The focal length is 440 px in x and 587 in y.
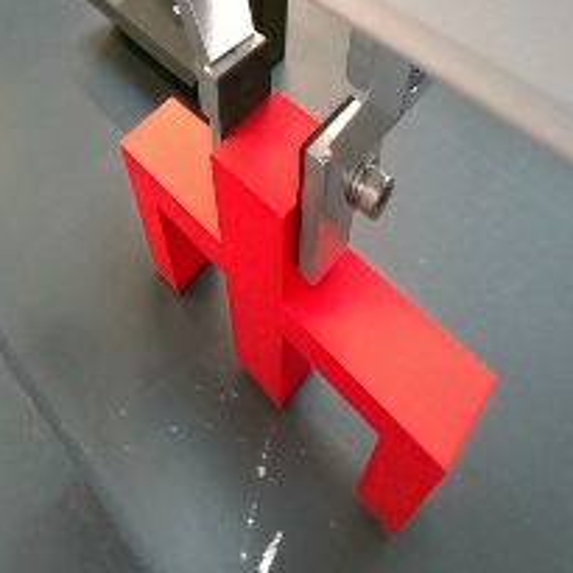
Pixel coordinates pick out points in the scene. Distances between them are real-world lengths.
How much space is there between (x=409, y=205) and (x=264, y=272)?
141mm

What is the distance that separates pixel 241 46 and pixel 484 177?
195 mm

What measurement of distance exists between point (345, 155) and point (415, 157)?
181 millimetres

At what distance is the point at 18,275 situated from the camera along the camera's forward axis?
0.234 meters

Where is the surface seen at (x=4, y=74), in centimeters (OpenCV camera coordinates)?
(-20.2, -11.4, 29.9)

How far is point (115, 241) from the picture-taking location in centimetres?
24.6

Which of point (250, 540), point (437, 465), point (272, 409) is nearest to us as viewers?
point (437, 465)

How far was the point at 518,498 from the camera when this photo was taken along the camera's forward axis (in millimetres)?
200

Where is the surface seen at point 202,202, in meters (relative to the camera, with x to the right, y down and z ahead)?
(-0.034, -0.026, 0.177)

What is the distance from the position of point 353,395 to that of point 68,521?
0.121m

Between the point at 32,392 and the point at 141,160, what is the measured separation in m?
0.105

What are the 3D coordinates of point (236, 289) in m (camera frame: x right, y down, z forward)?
(-0.021, 0.001, 0.180)

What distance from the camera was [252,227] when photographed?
5.70 inches

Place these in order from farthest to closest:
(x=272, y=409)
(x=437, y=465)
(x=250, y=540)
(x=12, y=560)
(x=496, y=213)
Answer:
(x=496, y=213), (x=272, y=409), (x=250, y=540), (x=12, y=560), (x=437, y=465)

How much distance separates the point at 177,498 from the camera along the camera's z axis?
0.628 feet

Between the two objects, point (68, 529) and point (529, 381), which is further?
point (529, 381)

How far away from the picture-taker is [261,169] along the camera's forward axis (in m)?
0.137

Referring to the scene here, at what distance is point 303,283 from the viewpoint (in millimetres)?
159

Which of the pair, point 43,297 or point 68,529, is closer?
point 68,529

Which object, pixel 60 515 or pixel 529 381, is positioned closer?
pixel 60 515

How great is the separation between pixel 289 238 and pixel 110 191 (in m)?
0.166

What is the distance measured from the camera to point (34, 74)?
0.301 metres

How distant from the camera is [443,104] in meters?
0.302
